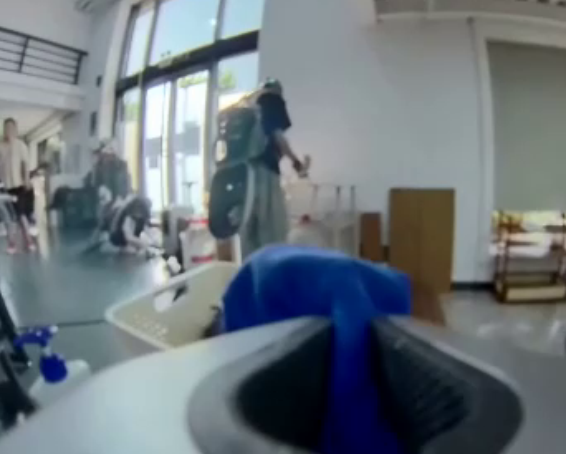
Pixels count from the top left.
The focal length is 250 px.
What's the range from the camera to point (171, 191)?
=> 369.2cm.
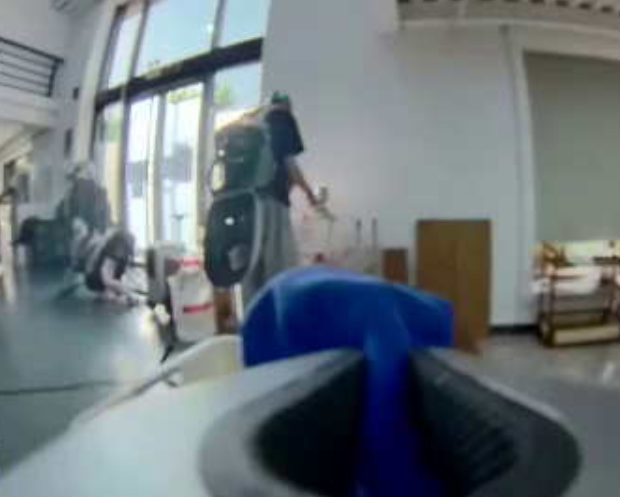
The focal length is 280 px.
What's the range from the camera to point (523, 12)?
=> 137.9cm.
